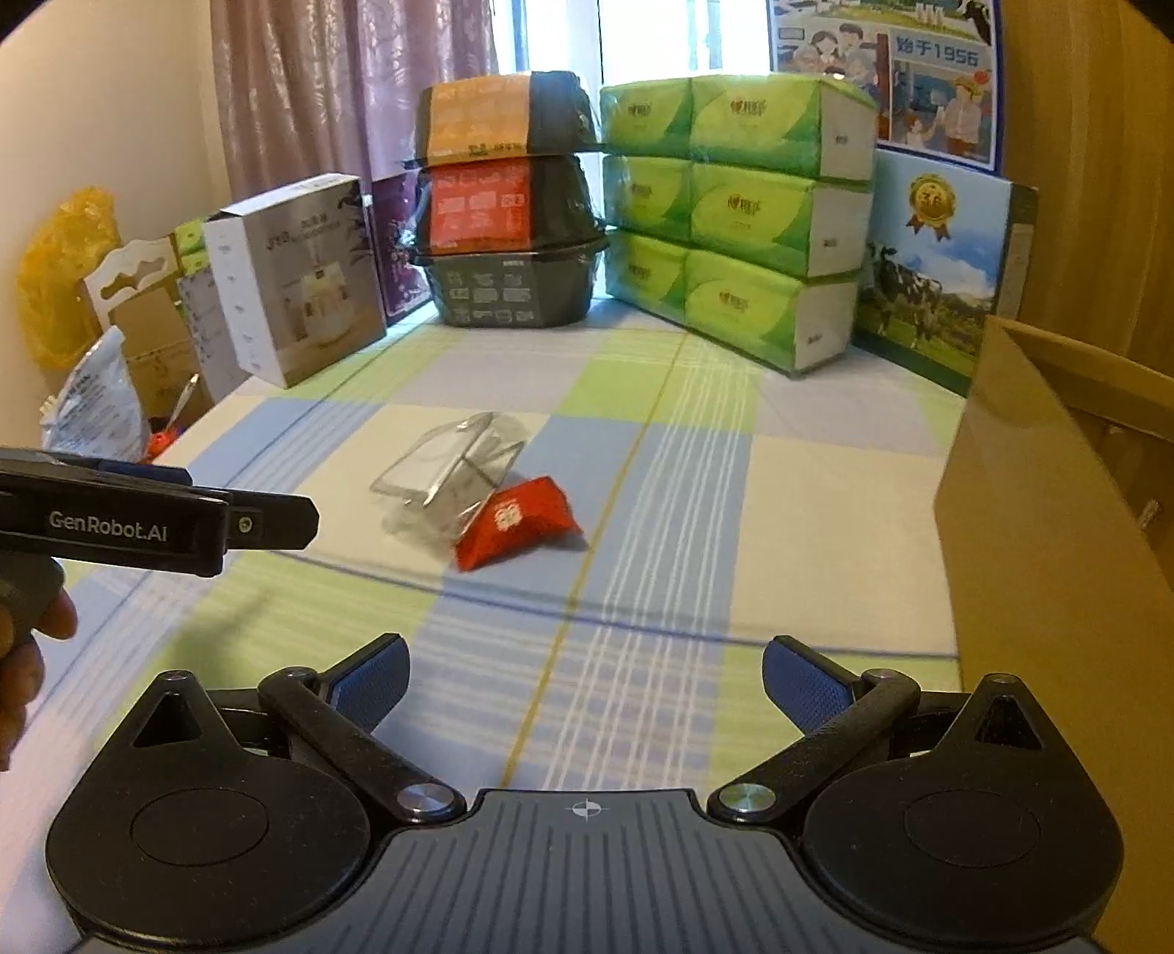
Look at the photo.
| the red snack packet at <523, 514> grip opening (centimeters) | 3.2 |
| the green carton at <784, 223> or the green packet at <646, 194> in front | green carton |
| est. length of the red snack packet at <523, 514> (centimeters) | 6.0 |
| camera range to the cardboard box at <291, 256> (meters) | 0.416 |
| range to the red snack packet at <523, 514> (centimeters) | 28.2 |
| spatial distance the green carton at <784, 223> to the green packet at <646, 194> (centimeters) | 16.6 |
